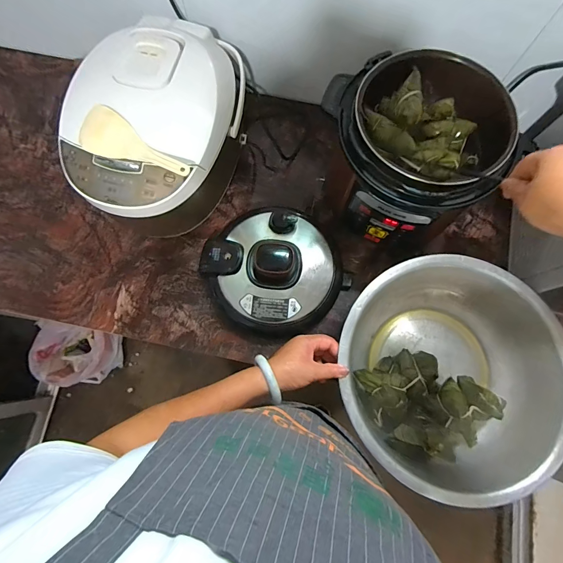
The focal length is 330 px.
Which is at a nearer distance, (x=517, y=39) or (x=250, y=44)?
(x=517, y=39)

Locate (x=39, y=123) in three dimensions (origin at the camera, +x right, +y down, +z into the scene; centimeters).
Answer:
(-52.8, -34.6, 72.6)

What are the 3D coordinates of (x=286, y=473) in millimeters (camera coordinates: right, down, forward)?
(5, 161, 287)

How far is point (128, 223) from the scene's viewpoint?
0.681m

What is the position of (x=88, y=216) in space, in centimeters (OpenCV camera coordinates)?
(-39.8, -13.6, 69.2)

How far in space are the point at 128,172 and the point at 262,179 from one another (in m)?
0.287

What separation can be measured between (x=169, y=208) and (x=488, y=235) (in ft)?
2.039

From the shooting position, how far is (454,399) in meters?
0.494

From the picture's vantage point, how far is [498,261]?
67.0 cm

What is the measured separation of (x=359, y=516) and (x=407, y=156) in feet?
1.464

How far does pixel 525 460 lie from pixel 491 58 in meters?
0.658

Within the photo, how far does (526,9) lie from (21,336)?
1.571m

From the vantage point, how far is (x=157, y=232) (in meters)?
0.664

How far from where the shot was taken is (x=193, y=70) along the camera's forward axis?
511 mm

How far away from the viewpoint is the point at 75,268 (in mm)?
659

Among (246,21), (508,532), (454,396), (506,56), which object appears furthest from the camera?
(508,532)

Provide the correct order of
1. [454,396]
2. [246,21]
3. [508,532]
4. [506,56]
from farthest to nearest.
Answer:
[508,532] → [246,21] → [506,56] → [454,396]

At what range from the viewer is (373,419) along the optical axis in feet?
1.856

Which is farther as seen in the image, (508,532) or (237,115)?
(508,532)

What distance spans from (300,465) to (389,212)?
0.367m

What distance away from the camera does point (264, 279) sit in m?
0.606

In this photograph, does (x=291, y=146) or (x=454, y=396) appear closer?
(x=454, y=396)

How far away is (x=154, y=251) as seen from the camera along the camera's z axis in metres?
0.668
